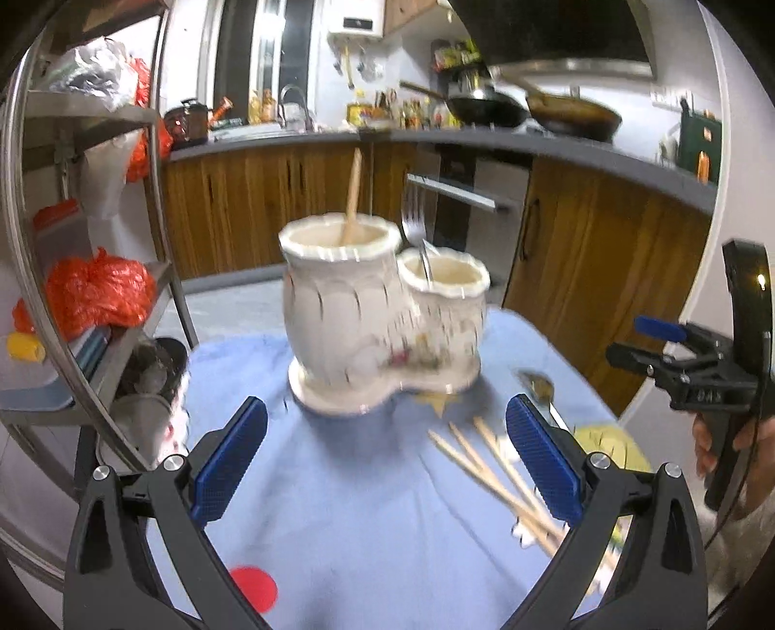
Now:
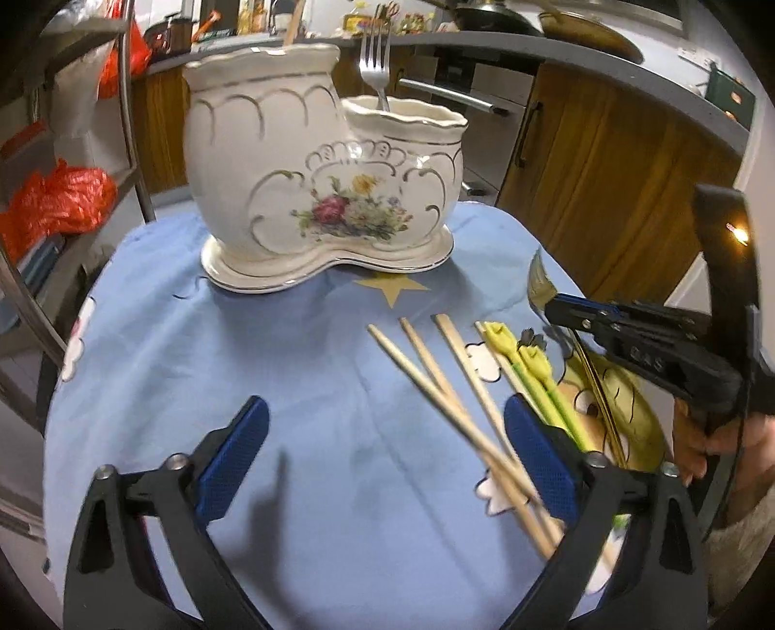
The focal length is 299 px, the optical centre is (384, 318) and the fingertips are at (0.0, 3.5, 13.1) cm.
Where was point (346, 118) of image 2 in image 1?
[408, 290]
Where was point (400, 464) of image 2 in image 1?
[461, 521]
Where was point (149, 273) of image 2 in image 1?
[237, 393]
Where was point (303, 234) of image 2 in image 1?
[379, 373]
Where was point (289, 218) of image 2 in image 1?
[373, 366]
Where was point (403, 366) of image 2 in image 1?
[454, 457]
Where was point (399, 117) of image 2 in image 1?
[445, 290]
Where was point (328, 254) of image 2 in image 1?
[393, 383]
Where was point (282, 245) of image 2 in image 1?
[365, 383]
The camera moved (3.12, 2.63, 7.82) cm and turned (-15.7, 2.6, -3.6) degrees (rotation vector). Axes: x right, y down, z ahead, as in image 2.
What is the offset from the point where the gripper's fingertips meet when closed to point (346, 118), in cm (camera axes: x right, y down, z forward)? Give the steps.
Match in image 1: (408, 290)
Lens distortion: too large to triangulate
Estimated depth: about 13.2 cm
Right of the camera: about -2.0 cm
Down from the camera: about -10.6 cm
Offset = (right, down, depth) - fingertips = (-2.0, -10.6, 13.2) - (0.0, 3.5, 13.1) = (-2.0, -14.1, 0.1) cm
Would closing now pinch that exact spot? no
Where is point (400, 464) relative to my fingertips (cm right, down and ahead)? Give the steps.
Match in image 1: (461, 521)
Lens distortion: too large to triangulate
Estimated depth: about 12.9 cm
Right of the camera: about 0.8 cm
Down from the camera: about 6.9 cm
Offset = (right, down, depth) - fingertips = (0.8, 6.9, 12.9) - (0.0, 3.5, 13.1) = (0.8, 3.4, -0.2) cm
Would closing now pinch that exact spot? no
